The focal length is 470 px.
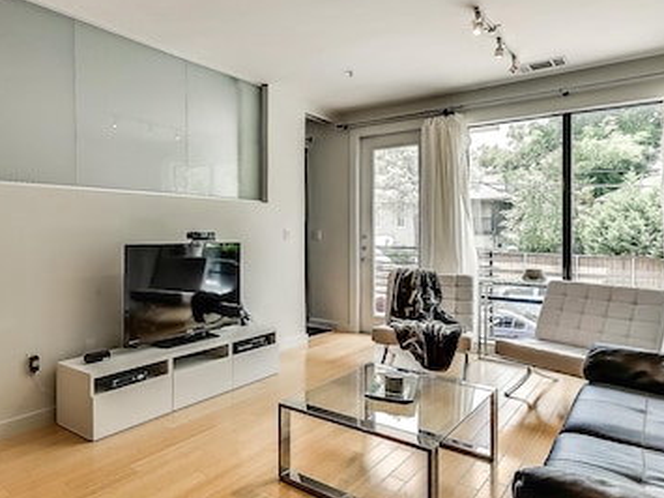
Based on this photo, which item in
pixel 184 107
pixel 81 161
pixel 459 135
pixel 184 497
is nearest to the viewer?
pixel 184 497

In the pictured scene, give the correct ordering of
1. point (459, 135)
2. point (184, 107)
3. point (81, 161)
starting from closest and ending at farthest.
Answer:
1. point (81, 161)
2. point (184, 107)
3. point (459, 135)

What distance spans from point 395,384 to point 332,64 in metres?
2.75

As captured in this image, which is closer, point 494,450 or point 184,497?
point 184,497

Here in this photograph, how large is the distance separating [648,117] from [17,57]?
4878mm

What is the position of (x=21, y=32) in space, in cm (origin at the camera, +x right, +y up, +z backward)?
(-192, 134, -258)

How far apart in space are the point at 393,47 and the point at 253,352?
2.63 metres

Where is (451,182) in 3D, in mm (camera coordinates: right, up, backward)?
(1118, 678, -4950)

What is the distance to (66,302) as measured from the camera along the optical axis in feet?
9.20

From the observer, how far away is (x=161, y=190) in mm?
3573

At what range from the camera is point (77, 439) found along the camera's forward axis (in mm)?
2571

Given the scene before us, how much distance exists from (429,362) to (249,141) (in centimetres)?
253

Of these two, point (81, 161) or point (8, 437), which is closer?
point (8, 437)

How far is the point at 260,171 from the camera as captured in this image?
4.61m

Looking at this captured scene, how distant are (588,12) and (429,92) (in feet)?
6.18

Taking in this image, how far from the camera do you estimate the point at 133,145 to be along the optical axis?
3329mm

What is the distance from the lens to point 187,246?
3.28 m

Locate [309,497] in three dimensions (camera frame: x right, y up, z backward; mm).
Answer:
(-128, -1106, -2213)

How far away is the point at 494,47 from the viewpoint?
388 cm

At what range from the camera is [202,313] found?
3.42 m

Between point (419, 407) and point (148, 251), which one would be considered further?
point (148, 251)

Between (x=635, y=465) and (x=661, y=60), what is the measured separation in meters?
3.61

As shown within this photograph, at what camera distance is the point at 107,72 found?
10.2ft
